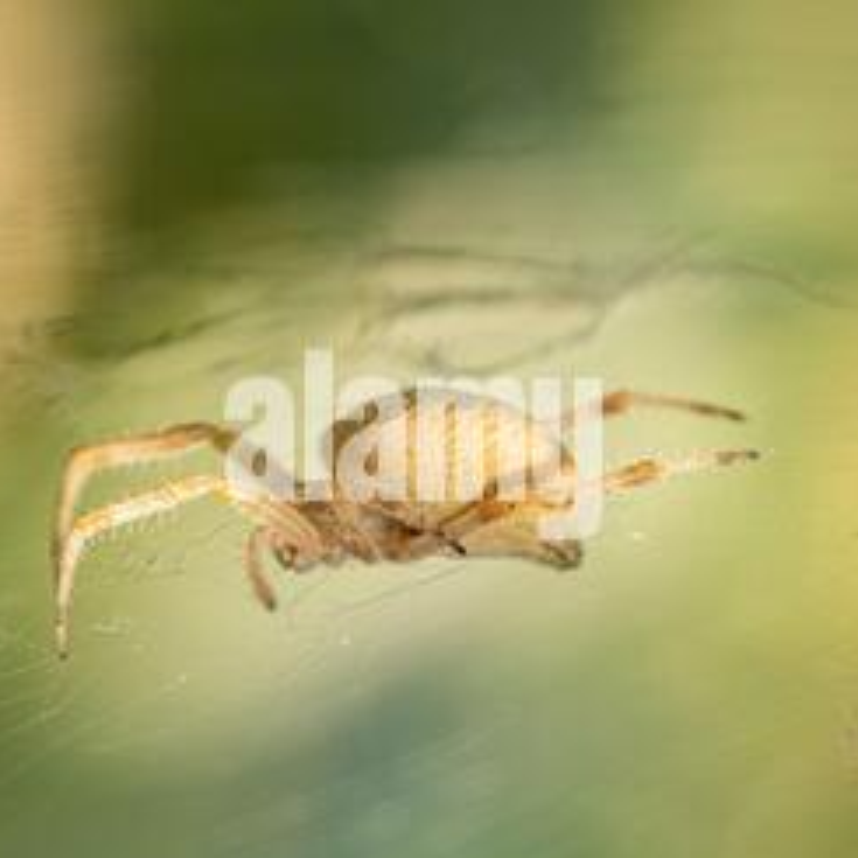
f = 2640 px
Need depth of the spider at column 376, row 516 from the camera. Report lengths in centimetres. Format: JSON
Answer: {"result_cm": 11.2}
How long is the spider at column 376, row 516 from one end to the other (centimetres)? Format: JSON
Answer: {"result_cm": 3.0}
